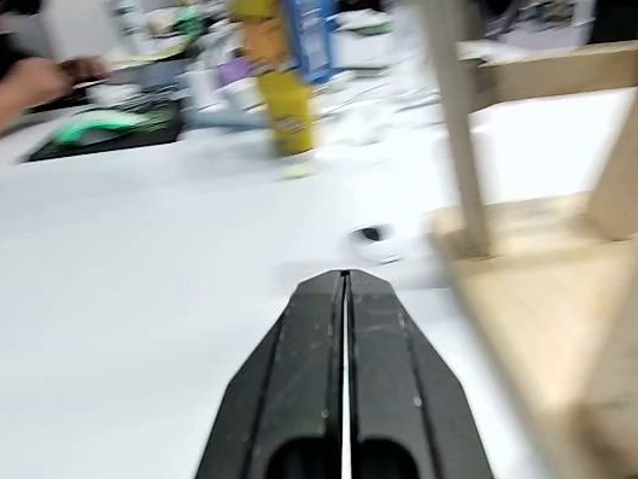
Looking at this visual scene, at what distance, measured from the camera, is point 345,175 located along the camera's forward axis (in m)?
0.425

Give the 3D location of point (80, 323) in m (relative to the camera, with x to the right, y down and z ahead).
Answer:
(-0.169, 0.060, 0.268)

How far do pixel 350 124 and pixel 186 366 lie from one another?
1.445ft

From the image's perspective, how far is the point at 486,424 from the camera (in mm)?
170

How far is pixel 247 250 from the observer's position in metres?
0.320

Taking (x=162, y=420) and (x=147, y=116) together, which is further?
(x=147, y=116)

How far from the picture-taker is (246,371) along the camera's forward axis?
6.5cm

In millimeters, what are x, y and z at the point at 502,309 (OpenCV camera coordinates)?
(111, 42, 213)

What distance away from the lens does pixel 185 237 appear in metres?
0.350

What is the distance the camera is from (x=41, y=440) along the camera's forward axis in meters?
0.196

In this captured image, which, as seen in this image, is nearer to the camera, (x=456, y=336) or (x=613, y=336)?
(x=613, y=336)

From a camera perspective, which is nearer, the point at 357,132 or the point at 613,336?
the point at 613,336

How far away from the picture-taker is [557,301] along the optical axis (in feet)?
0.697

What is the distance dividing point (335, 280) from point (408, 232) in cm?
23.8

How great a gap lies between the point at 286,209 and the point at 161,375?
0.651 feet

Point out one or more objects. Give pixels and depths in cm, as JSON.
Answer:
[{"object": "table", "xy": [116, 267], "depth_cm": 32.0}]

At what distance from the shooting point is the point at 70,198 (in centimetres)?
44.9

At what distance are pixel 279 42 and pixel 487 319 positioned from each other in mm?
373
